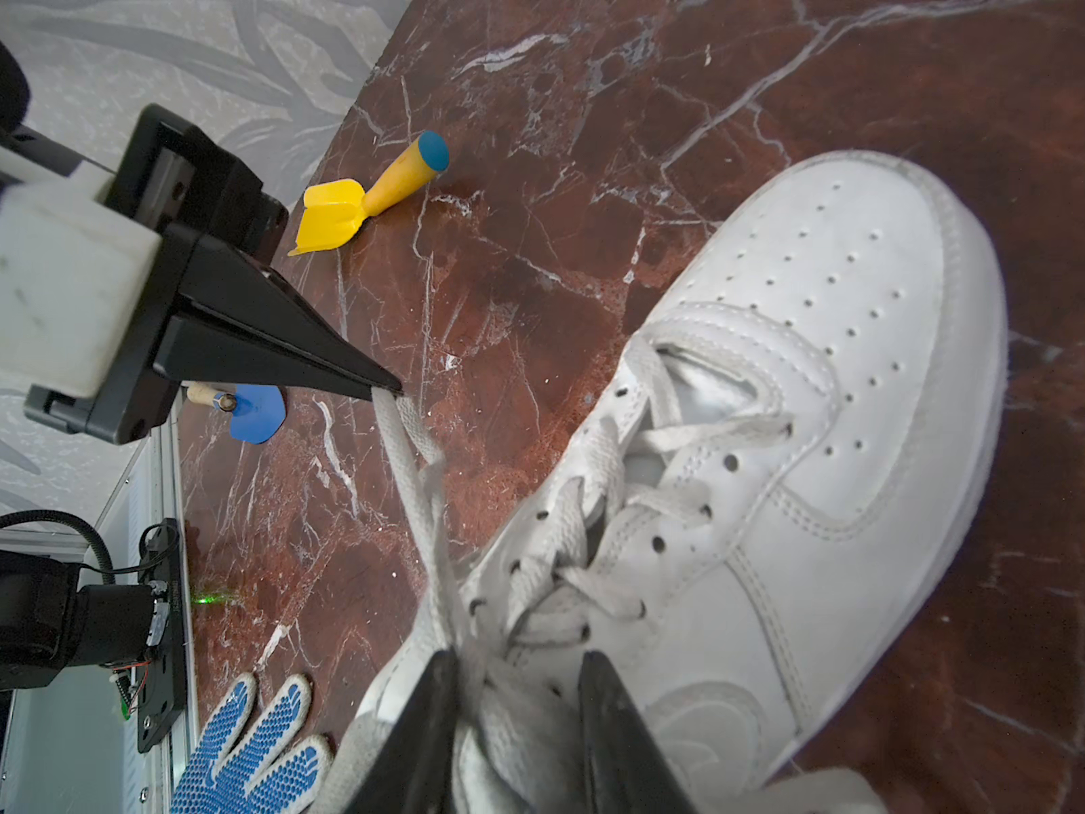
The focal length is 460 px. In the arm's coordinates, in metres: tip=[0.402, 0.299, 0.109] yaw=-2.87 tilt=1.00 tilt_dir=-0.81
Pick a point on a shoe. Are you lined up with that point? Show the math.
Shoe: pixel (731, 544)
Spot straight below the gripper: (508, 672)
Gap right in the image ≈ 0.040 m
Gap up in the image ≈ 0.023 m
Image right, in the arm's axes = (cos(yaw), sin(yaw)) = (cos(-2.87), sin(-2.87)) = (-0.963, -0.268)
Image up, in the arm's axes = (-sin(yaw), cos(yaw)) = (0.268, -0.963)
Move = gap right × image right + gap up × image up = 0.040 × (-0.963, -0.268) + 0.023 × (0.268, -0.963) = (-0.032, -0.033) m
Target = tip + move = (0.402, 0.299) + (-0.032, -0.033) = (0.370, 0.266) m
Length of the move = √((-0.032)² + (-0.033)²) = 0.046 m
Lined up (within 0.02 m)? 0.046 ≥ 0.02, so no
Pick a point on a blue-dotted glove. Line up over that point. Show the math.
Blue-dotted glove: pixel (234, 781)
Spot straight below the gripper: (508, 672)
Gap right in the image ≈ -0.305 m
Gap up in the image ≈ -0.090 m
Image right, in the arm's axes = (cos(yaw), sin(yaw)) = (cos(-2.87), sin(-2.87)) = (-0.963, -0.268)
Image up, in the arm's axes = (-sin(yaw), cos(yaw)) = (0.268, -0.963)
Move = gap right × image right + gap up × image up = -0.305 × (-0.963, -0.268) + (-0.090) × (0.268, -0.963) = (0.270, 0.168) m
Target = tip + move = (0.402, 0.299) + (0.270, 0.168) = (0.672, 0.467) m
Length of the move = √(0.270² + 0.168²) = 0.318 m
Lined up already (within 0.02 m)? 0.318 ≥ 0.02, so no
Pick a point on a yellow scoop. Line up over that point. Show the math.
Yellow scoop: pixel (338, 205)
Spot straight below the gripper: (508, 672)
Gap right in the image ≈ -0.254 m
Gap up in the image ≈ 0.328 m
Image right, in the arm's axes = (cos(yaw), sin(yaw)) = (cos(-2.87), sin(-2.87)) = (-0.963, -0.268)
Image up, in the arm's axes = (-sin(yaw), cos(yaw)) = (0.268, -0.963)
Move = gap right × image right + gap up × image up = -0.254 × (-0.963, -0.268) + 0.328 × (0.268, -0.963) = (0.333, -0.248) m
Target = tip + move = (0.402, 0.299) + (0.333, -0.248) = (0.735, 0.051) m
Length of the move = √(0.333² + (-0.248)²) = 0.415 m
Lined up already (within 0.02 m)? 0.415 ≥ 0.02, so no
